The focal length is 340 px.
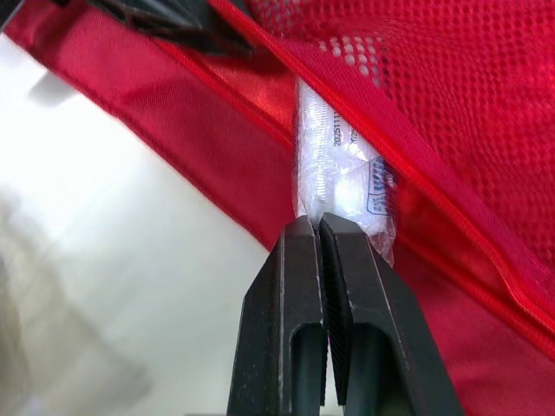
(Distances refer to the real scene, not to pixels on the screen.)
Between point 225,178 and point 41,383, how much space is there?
11.6 cm

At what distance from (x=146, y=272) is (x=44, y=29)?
0.389 feet

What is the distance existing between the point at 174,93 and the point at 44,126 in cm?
7.0

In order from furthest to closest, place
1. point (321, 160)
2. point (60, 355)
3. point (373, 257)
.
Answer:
point (60, 355) > point (321, 160) > point (373, 257)

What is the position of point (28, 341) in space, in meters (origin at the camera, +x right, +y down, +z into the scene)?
(-0.108, 0.057, 0.145)

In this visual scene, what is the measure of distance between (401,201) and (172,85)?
0.108 meters

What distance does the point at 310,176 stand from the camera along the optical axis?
9.8 cm

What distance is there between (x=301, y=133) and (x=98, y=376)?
0.430ft

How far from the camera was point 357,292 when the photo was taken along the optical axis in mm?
63

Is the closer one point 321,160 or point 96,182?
point 321,160

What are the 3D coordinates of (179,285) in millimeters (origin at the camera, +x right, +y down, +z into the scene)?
(-43, 34, 149)

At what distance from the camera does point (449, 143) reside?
10.9 centimetres

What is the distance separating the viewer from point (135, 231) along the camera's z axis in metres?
0.154

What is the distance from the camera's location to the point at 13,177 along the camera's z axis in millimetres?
159

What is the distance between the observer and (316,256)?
0.233 ft

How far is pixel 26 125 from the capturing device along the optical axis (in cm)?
16.3

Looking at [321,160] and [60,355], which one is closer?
[321,160]

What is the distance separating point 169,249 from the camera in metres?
0.152

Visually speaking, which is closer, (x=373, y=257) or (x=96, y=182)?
(x=373, y=257)

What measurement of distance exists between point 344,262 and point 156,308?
0.353ft

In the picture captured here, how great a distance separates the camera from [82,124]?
0.162m

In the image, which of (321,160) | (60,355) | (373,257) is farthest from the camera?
(60,355)

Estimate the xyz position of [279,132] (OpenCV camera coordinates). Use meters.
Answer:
(0.001, -0.031, 0.138)
